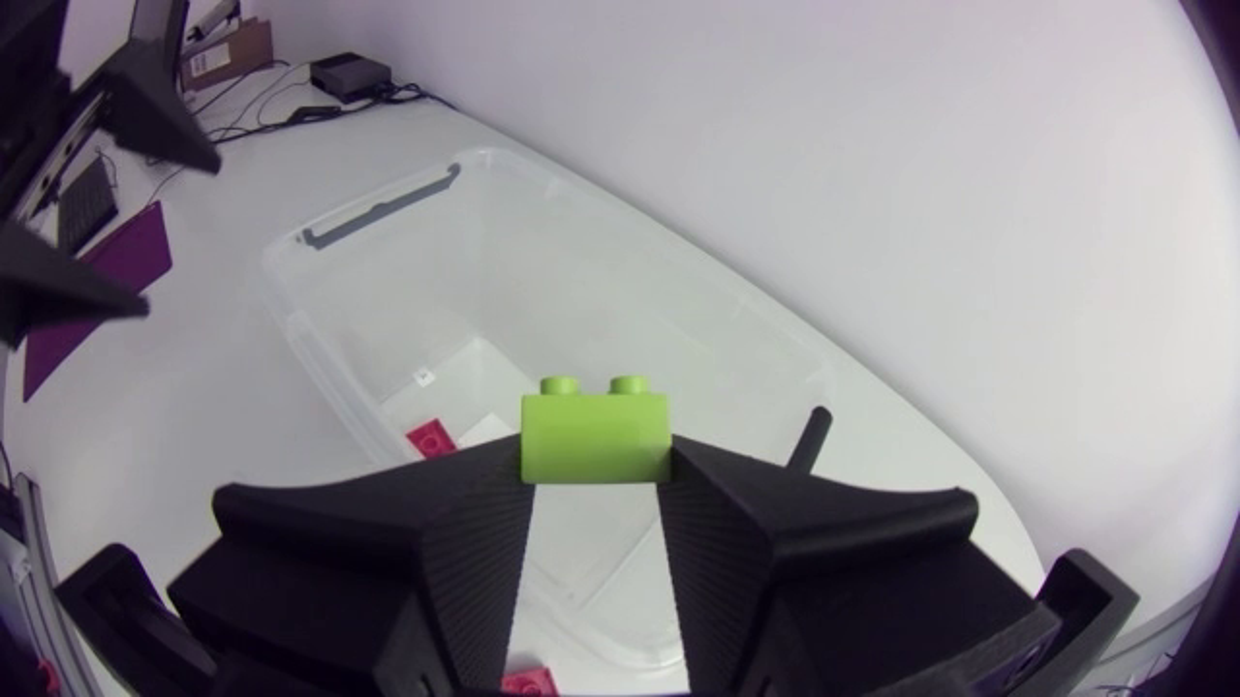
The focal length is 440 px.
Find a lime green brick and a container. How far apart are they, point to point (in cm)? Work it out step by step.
Lime green brick: pixel (595, 430), depth ≈ 8.7 cm
Container: pixel (369, 213), depth ≈ 24.2 cm
Offset across the image ≈ 17.1 cm
Depth offset = 24.2 − 8.7 = 15.5 cm
Total distance = √(offset across the image² + depth offset²) = √(17.1² + 15.5²) = 23.1 cm
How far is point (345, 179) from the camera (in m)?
0.53
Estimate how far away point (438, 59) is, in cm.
68.9
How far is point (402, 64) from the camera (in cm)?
76.5
